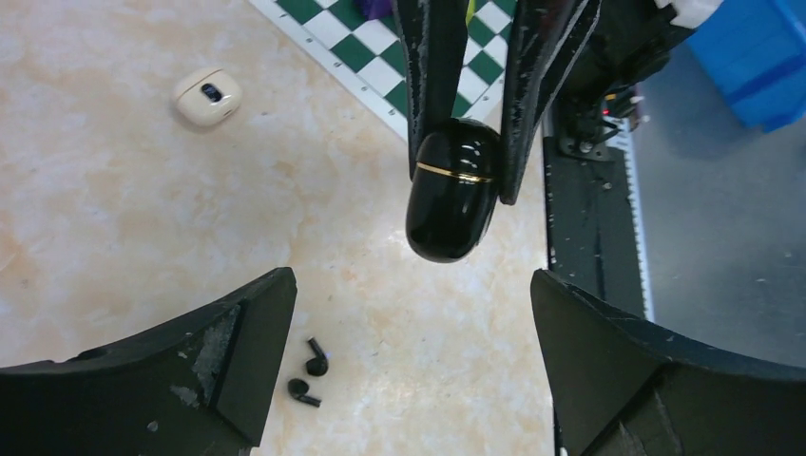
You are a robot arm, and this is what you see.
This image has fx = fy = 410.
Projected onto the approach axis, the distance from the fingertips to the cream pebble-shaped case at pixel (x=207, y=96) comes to 0.228 m.
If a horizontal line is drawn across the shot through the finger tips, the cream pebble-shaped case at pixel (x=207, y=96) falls above it.
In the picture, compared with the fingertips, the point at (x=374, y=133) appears higher.
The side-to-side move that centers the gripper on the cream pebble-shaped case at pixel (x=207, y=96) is 0.172 m left.
